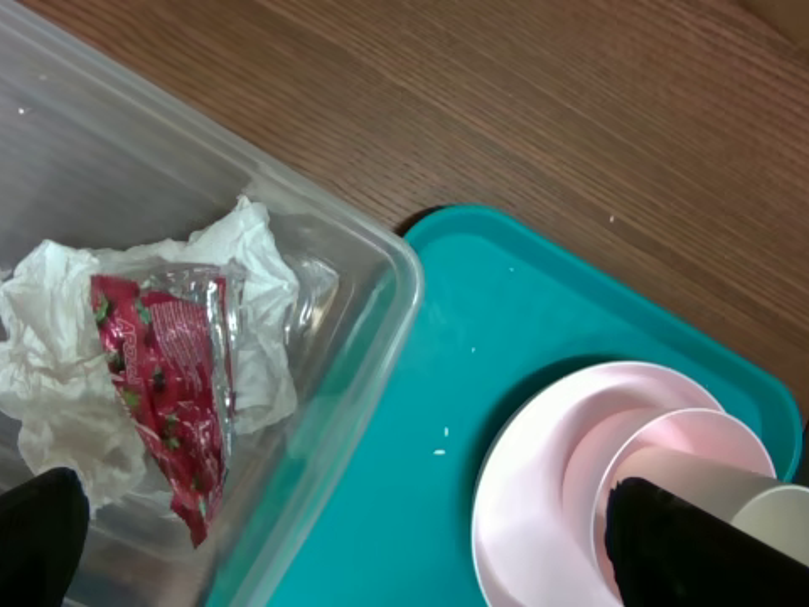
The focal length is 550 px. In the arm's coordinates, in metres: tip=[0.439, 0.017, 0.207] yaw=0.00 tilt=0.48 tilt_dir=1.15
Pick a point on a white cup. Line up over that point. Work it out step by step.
White cup: pixel (772, 508)
Going straight down, the gripper lands at: (272, 364)
Gap right in the image ≈ 0.229 m
Gap up in the image ≈ -0.064 m
Image right, in the arm's axes = (cos(yaw), sin(yaw)) = (cos(0.00), sin(0.00)) = (1.000, 0.000)
Image up, in the arm's axes = (-sin(yaw), cos(yaw)) = (0.000, 1.000)
Move = gap right × image right + gap up × image up = 0.229 × (1.000, 0.000) + (-0.064) × (0.000, 1.000) = (0.229, -0.064) m
Target = tip + move = (0.439, 0.017) + (0.229, -0.064) = (0.668, -0.047) m
Length of the move = √(0.229² + (-0.064)²) = 0.238 m
Lined up before moving (within 0.02 m)? 0.238 ≥ 0.02, so no
